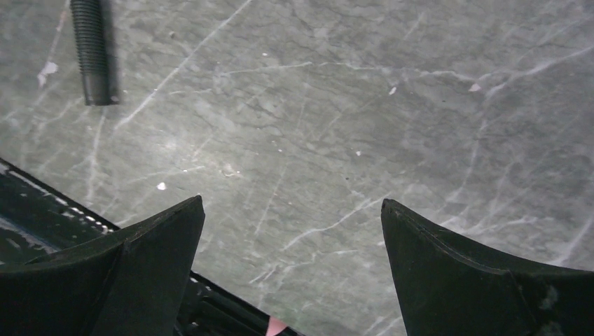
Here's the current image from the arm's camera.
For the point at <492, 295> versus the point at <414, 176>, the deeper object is the point at <414, 176>.
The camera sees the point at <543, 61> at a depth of 27.1 cm.
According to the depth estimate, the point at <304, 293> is 33.8 cm from the camera.
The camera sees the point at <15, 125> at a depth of 34.7 cm.
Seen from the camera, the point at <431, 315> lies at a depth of 9.0 cm.
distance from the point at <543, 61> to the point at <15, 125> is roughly 55.5 cm
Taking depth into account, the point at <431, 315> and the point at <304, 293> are 26.9 cm apart.
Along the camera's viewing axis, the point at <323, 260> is 32.9 cm out.
